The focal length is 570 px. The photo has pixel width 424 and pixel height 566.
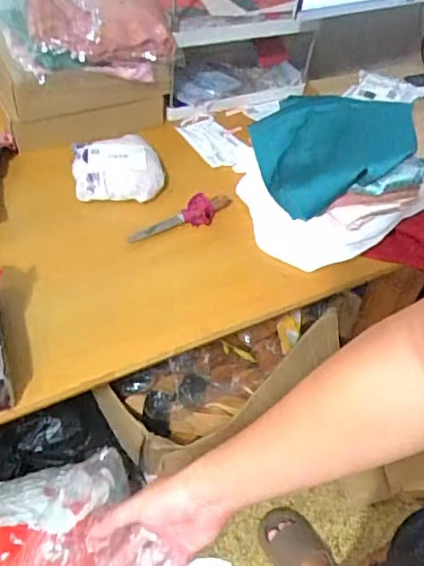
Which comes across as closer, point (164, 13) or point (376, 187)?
point (376, 187)

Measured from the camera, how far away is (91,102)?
107.2 cm

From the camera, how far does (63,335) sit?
0.81 meters

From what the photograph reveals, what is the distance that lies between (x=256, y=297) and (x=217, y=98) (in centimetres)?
55.4

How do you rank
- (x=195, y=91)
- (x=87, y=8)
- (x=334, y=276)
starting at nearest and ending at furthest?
1. (x=334, y=276)
2. (x=87, y=8)
3. (x=195, y=91)

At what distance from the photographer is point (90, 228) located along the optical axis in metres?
0.97

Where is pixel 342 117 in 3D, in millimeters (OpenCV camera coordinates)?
(230, -288, 990)

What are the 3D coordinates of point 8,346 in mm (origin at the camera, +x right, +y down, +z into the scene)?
(-274, 87, 788)

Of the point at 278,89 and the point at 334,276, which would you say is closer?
the point at 334,276

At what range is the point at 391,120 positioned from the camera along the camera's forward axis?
3.366 ft

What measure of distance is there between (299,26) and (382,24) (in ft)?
0.77

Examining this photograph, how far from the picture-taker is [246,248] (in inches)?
38.29

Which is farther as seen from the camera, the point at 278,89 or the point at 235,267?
the point at 278,89

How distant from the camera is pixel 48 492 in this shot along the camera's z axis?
3.462ft

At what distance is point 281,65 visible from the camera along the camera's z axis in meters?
1.33

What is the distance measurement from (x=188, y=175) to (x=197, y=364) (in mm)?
376

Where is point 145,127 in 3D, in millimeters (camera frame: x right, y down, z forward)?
(-131, -311, 1168)

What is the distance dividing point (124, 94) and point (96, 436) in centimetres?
75.6

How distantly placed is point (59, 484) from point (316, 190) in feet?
2.29

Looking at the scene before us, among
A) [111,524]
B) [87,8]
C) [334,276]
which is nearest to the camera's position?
[111,524]

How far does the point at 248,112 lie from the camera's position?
1264 mm

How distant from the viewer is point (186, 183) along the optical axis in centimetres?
105.4

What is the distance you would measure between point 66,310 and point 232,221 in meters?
0.33
